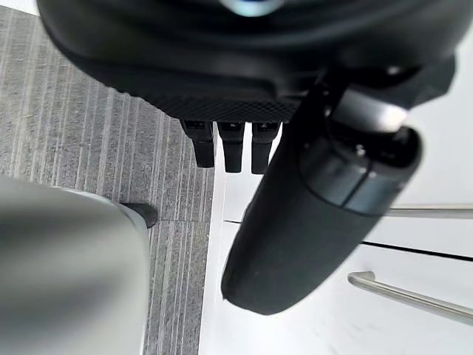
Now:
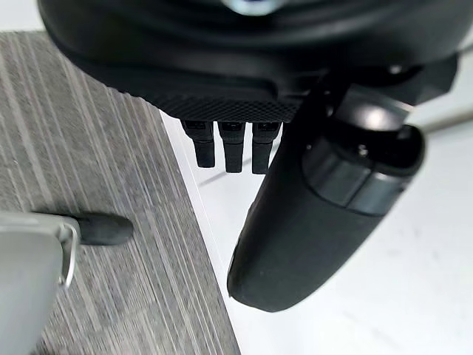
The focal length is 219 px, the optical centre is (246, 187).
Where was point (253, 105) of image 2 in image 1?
on the gripper
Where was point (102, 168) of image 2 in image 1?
[152, 175]
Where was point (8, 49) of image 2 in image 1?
hidden
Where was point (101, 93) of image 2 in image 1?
hidden
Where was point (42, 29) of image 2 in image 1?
hidden
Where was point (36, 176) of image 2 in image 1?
[100, 162]
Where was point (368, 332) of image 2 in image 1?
out of view
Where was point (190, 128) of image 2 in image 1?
on the gripper
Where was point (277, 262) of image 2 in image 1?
on the gripper
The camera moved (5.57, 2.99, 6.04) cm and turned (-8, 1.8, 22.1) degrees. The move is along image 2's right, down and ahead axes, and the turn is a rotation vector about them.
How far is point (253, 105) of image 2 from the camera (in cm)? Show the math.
In image 1: it moves with the camera, so can't triangulate
Depth by eye ≈ 7.6 cm
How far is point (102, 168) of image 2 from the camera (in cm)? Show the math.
In image 1: (152, 175)
Lens distortion: small
Without the rotation = (152, 175) rotated by (8, -1.8, -22.1) degrees = (140, 183)
Parallax in x = 140 - 102 = 38 px
Pixels from centre = 140 - 246 = -106 px
Depth = (focal length * move right - pixels from centre * move ahead) / parallax = (219 * 5.57 - (-106) * 6.04) / 38 = (1219.83 - (-640.24)) / 38 = 1860.07 / 38 = 48.9 cm
